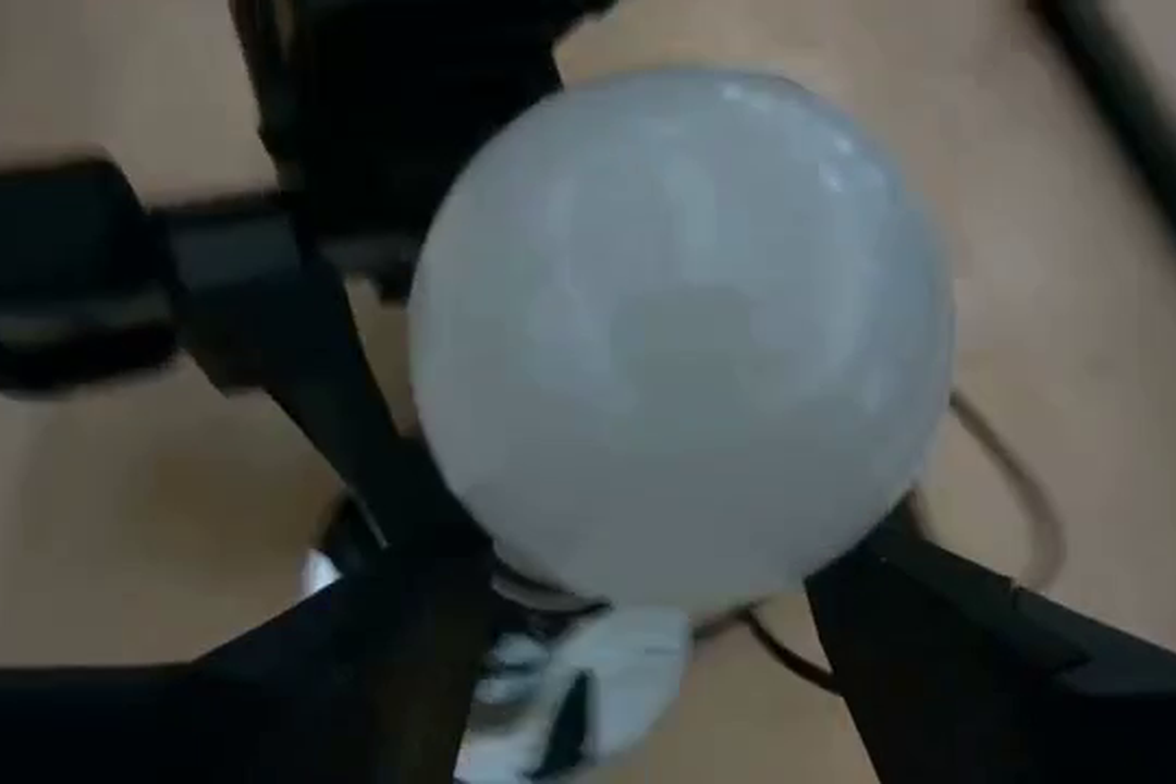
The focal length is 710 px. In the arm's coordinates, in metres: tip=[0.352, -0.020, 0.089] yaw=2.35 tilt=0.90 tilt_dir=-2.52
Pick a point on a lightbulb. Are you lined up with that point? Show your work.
Lightbulb: at (684, 305)
Going straight down, the gripper lands at: (649, 516)
Error right in the picture: about -0.009 m (measured parallel to the ground, though from here the point appears right of the landing spot)
Error up in the picture: about 0.004 m
Picture right, in the arm's axes = (cos(yaw), sin(yaw)) = (cos(2.35), sin(2.35)) = (-0.703, 0.711)
Picture up, in the arm's axes = (-sin(yaw), cos(yaw)) = (-0.711, -0.703)
Move = error right * picture right + error up * picture up = -0.009 * (-0.703, 0.711) + 0.004 * (-0.711, -0.703) = (0.003, -0.009) m
New position = tip + move = (0.352, -0.020) + (0.003, -0.009) = (0.355, -0.029) m
Distance to move = sqrt(0.003^2 + (-0.009)^2) = 0.009 m
Lined up (within 0.02 m)? 0.009 < 0.02, so yes
